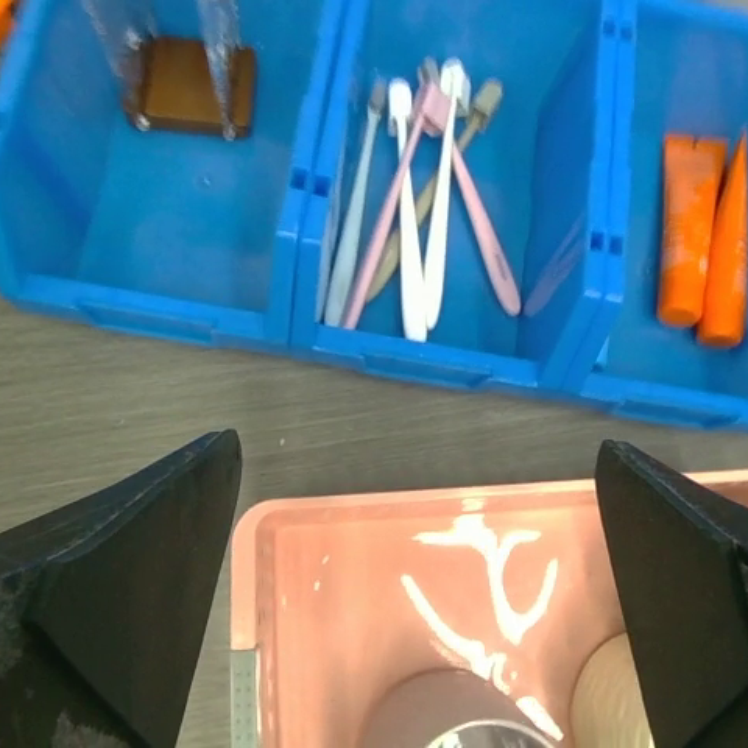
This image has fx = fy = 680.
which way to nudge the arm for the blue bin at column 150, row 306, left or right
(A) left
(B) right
A

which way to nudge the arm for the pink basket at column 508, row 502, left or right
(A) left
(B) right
B

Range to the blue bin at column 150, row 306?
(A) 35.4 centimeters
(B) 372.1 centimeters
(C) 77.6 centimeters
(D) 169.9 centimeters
A

